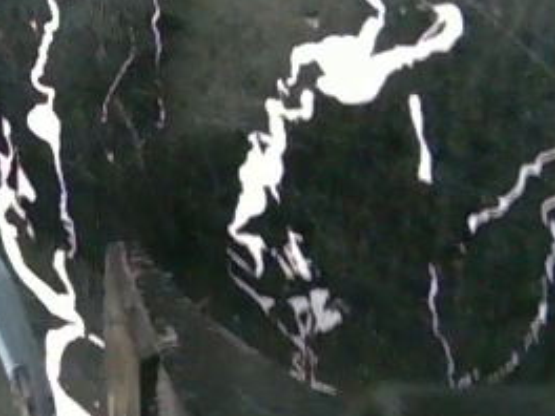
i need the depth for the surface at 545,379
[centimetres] 12.9 centimetres
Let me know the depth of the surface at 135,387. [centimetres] 10.6 centimetres
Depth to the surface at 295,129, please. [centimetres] 12.8 centimetres
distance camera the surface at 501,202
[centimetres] 12.0 centimetres
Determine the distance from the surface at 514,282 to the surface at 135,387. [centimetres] 5.0 centimetres
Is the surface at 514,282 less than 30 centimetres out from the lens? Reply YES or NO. YES
